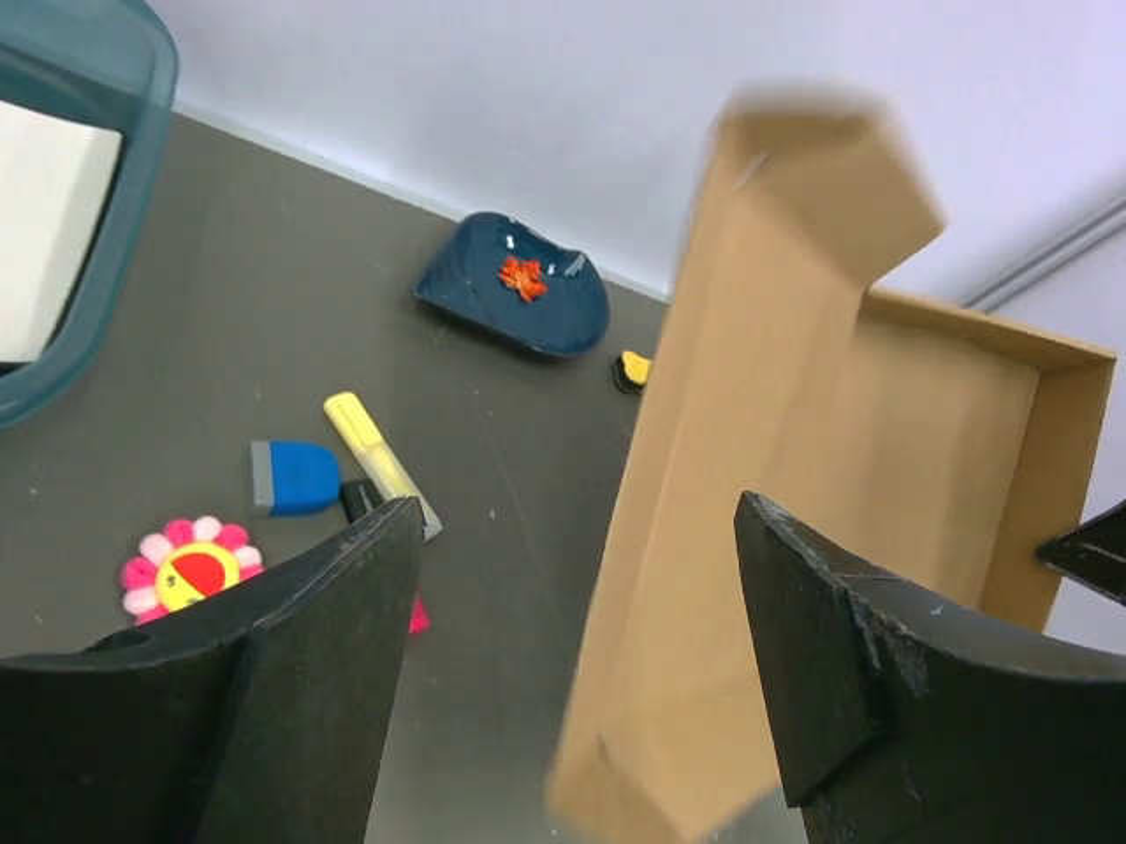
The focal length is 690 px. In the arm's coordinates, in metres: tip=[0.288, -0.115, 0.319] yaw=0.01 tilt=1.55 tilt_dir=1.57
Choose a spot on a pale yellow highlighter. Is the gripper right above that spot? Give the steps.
Pale yellow highlighter: pixel (345, 412)
Where the gripper would land: (250, 771)
Gap right in the picture ≈ -0.007 m (measured parallel to the ground, though from here the point appears right of the landing spot)
Gap up in the picture ≈ 0.218 m
Picture right, in the arm's axes = (cos(yaw), sin(yaw)) = (cos(0.01), sin(0.01)) = (1.000, 0.010)
Picture up, in the arm's axes = (-sin(yaw), cos(yaw)) = (-0.010, 1.000)
Move = gap right × picture right + gap up × picture up = -0.007 × (1.000, 0.010) + 0.218 × (-0.010, 1.000) = (-0.009, 0.218) m
Target = tip + move = (0.288, -0.115) + (-0.009, 0.218) = (0.279, 0.103) m
Distance to move = √((-0.009)² + 0.218²) = 0.218 m
Lined up (within 0.02 m)? 0.218 ≥ 0.02, so no
